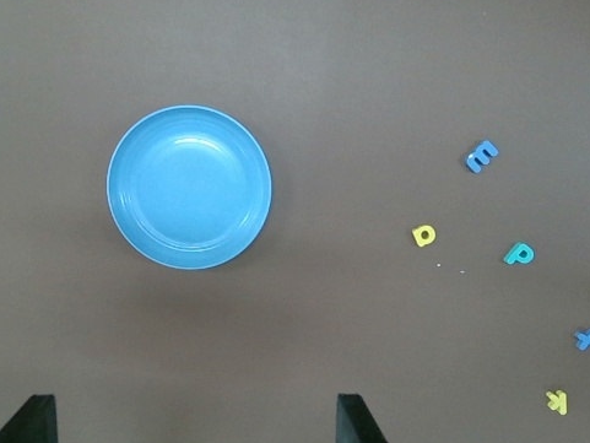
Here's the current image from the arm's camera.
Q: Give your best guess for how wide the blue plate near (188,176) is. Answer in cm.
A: about 19.6 centimetres
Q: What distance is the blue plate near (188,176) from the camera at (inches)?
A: about 22.9 inches
